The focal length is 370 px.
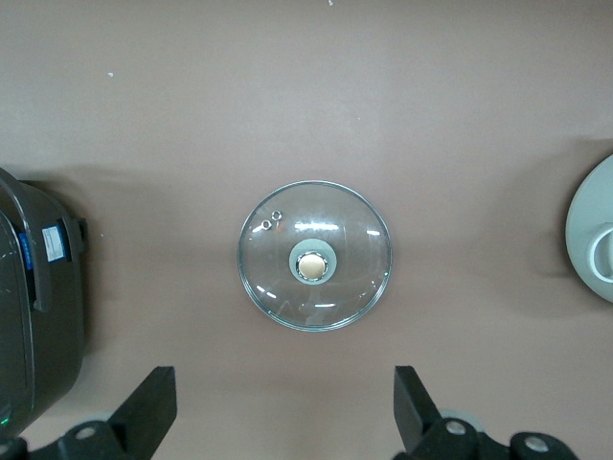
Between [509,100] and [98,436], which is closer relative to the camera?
[98,436]

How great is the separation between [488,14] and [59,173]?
2.229 ft

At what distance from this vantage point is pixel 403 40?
526 millimetres

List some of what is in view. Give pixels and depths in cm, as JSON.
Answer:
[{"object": "large black cooker", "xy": [34, 307], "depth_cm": 46.2}]

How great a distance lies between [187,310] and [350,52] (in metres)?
0.47

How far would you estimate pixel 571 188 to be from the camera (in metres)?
0.55

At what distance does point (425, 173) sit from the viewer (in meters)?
0.55

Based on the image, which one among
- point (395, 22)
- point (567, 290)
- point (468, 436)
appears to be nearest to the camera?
point (468, 436)

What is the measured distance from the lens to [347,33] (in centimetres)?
52.7

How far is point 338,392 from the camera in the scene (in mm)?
613

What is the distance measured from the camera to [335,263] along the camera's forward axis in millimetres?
555

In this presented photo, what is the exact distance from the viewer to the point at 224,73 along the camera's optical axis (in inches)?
21.35

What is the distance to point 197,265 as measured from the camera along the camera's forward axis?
59.0 cm

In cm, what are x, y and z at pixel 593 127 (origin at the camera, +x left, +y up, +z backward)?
(-41.2, 15.4, -53.4)

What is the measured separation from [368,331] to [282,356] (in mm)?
147

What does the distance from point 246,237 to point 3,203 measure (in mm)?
307

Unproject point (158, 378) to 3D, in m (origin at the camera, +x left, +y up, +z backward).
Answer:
(0.056, -0.053, -0.136)

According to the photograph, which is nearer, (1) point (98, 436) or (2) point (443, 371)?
(1) point (98, 436)
